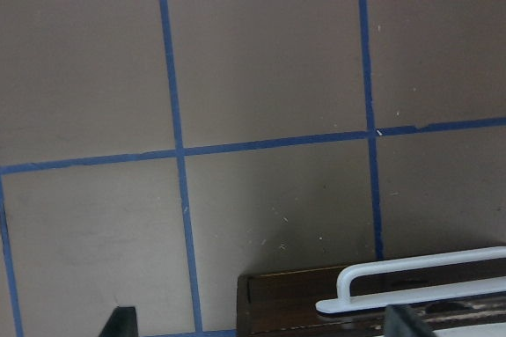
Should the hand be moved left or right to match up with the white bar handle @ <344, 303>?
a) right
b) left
a
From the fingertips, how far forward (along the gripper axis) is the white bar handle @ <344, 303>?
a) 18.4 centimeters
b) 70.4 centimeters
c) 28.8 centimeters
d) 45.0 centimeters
a
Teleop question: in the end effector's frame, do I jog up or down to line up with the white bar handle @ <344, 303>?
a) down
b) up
a
